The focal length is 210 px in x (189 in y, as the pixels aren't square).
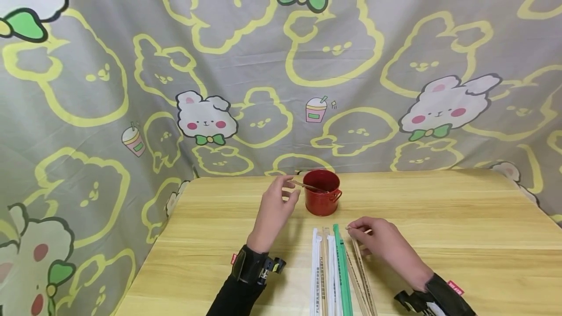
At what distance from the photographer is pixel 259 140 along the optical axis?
0.62 metres

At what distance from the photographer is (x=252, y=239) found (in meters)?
0.39

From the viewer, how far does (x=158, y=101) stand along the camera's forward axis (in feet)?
1.92

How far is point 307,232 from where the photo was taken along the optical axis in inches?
21.21

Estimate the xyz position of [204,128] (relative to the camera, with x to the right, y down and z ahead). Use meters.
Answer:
(-0.210, -0.095, 0.610)

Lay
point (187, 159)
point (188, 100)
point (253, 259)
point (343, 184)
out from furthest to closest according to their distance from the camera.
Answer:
point (187, 159)
point (343, 184)
point (188, 100)
point (253, 259)

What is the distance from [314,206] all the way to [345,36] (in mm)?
450

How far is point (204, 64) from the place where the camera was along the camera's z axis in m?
0.47

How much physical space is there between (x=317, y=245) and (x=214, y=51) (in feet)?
1.81

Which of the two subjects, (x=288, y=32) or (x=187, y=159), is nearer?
(x=288, y=32)

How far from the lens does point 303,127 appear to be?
58.6cm

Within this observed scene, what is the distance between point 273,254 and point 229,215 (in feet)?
0.63

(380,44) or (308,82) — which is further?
(308,82)

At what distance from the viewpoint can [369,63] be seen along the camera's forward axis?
444 mm

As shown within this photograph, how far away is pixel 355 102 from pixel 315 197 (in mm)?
283

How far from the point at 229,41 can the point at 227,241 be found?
0.55m

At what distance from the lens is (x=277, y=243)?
0.54m

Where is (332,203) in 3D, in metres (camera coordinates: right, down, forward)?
(0.151, 0.138, 0.553)

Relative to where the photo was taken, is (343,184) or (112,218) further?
(343,184)

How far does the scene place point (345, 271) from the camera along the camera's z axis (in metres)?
0.46

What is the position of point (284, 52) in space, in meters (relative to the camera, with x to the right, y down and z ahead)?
(0.019, -0.264, 0.468)

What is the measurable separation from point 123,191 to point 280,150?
425 mm

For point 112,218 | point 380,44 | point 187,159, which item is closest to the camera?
point 380,44
